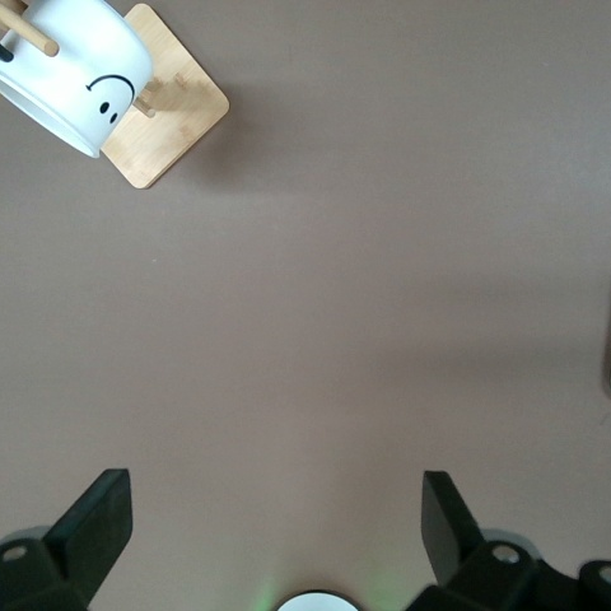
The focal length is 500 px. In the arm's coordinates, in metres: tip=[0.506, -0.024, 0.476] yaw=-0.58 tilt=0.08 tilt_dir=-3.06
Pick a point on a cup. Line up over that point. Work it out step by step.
Cup: at (77, 92)
Spot straight below the gripper: (325, 306)
Error right in the image ~ -0.159 m
Error up in the image ~ 0.189 m
Image right, in the arm's axes = (cos(yaw), sin(yaw)) = (cos(-0.58), sin(-0.58)) = (0.836, -0.548)
Image up, in the arm's axes = (-sin(yaw), cos(yaw)) = (0.548, 0.836)
Move = error right * image right + error up * image up = -0.159 * (0.836, -0.548) + 0.189 * (0.548, 0.836) = (-0.029, 0.245) m
New position = tip + move = (0.506, -0.024) + (-0.029, 0.245) = (0.477, 0.221) m
Length of the move = sqrt((-0.029)**2 + 0.245**2) = 0.247 m
Lined up already (within 0.02 m)? 0.247 >= 0.02, so no
